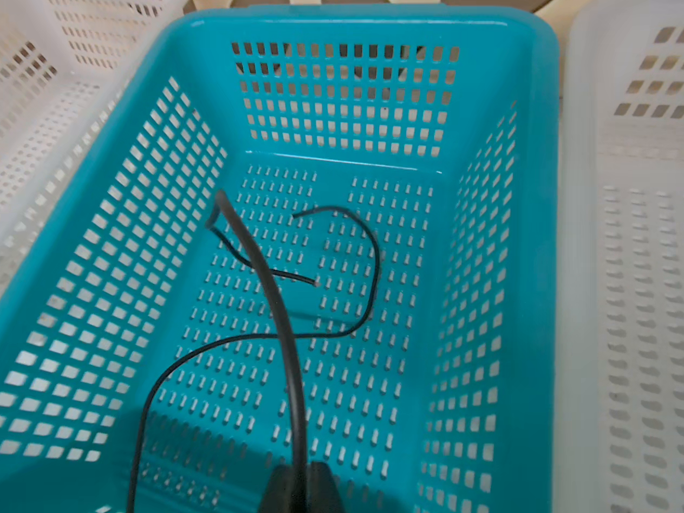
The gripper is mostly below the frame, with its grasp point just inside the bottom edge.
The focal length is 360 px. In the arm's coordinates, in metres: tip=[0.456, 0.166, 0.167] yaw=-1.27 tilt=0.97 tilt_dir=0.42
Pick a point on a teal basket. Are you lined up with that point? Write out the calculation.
Teal basket: pixel (385, 111)
Going straight down, the gripper lands at: (338, 489)
Error right in the picture ~ 0.053 m
Error up in the picture ~ 0.242 m
Picture right, in the arm's axes = (cos(yaw), sin(yaw)) = (cos(-1.27), sin(-1.27)) = (0.296, -0.955)
Picture up, in the arm's axes = (-sin(yaw), cos(yaw)) = (0.955, 0.296)
Move = error right * picture right + error up * picture up = 0.053 * (0.296, -0.955) + 0.242 * (0.955, 0.296) = (0.247, 0.021) m
New position = tip + move = (0.456, 0.166) + (0.247, 0.021) = (0.703, 0.187) m
Distance to move = sqrt(0.247**2 + 0.021**2) = 0.248 m
Lined up (within 0.02 m)? 0.248 >= 0.02, so no
